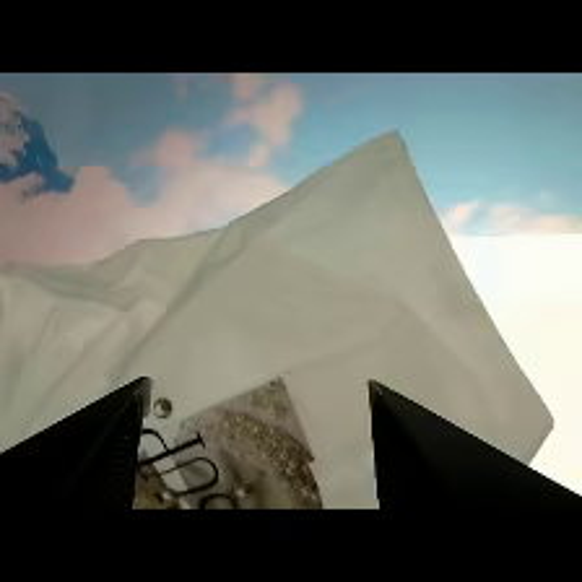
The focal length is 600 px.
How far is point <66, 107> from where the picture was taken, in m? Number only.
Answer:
0.531
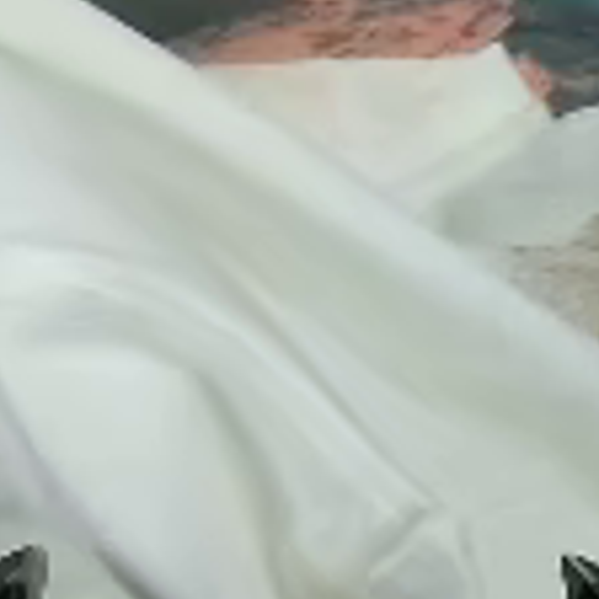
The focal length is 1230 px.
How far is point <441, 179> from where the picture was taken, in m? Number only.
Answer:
0.505
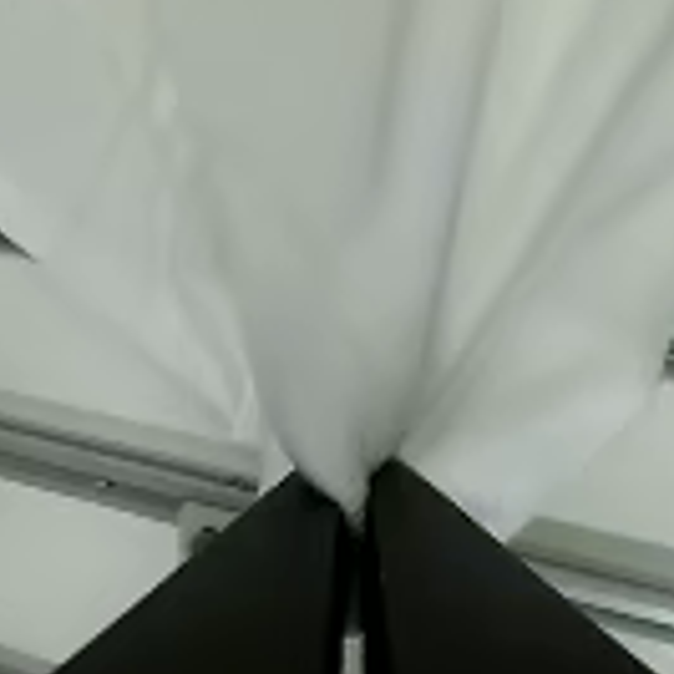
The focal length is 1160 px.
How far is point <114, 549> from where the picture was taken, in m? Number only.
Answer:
0.507
